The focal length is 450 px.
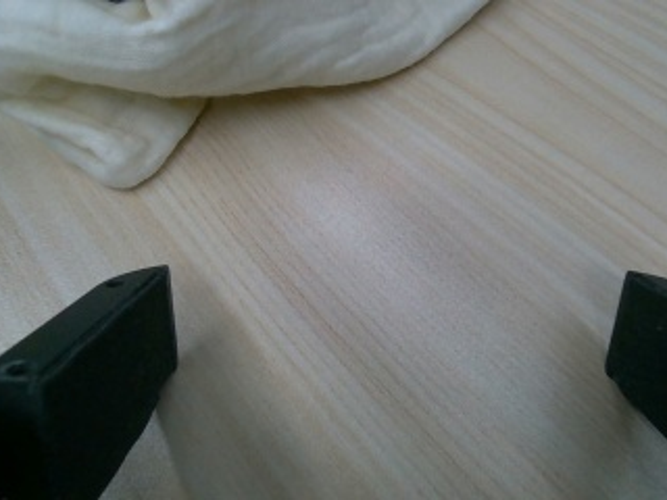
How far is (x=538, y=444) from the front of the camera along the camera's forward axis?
89 millimetres

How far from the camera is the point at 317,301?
0.10 m

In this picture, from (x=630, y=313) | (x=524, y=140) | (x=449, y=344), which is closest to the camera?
(x=630, y=313)

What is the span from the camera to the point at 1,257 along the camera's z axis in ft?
0.37

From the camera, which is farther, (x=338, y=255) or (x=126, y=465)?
(x=338, y=255)

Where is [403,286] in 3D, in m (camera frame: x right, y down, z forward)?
(0.016, 0.008, 0.105)

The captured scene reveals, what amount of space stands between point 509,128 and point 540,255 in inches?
1.58

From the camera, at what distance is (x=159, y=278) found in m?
0.08

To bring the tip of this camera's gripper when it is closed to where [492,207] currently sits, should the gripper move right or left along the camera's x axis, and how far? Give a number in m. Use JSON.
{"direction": "right", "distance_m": 0.029}

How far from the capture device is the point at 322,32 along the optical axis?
12.2cm

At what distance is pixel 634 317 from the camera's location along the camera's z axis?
0.249 ft

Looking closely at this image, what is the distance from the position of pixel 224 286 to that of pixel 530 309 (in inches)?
2.78

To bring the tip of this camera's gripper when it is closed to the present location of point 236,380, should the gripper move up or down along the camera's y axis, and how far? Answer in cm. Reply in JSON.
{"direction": "down", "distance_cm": 2.1}

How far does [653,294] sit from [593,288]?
0.03 metres

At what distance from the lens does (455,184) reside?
0.388 ft

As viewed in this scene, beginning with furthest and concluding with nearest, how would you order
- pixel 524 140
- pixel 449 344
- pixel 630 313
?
pixel 524 140, pixel 449 344, pixel 630 313

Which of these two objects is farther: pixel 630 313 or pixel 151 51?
pixel 151 51

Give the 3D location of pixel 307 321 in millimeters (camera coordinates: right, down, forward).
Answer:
(-6, 16, 102)

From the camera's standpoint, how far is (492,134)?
126 millimetres

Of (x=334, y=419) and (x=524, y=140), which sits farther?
(x=524, y=140)

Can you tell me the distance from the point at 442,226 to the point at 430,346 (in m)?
0.03

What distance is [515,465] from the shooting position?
8.7cm

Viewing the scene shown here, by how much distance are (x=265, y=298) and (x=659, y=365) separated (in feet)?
0.25

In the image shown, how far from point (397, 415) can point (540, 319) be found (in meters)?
0.04

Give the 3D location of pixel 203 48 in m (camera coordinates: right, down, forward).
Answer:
(-0.031, -0.047, 0.107)

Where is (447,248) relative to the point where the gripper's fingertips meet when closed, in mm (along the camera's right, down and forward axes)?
(16, -7, -3)

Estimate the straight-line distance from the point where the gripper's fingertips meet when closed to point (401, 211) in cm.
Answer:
1.7
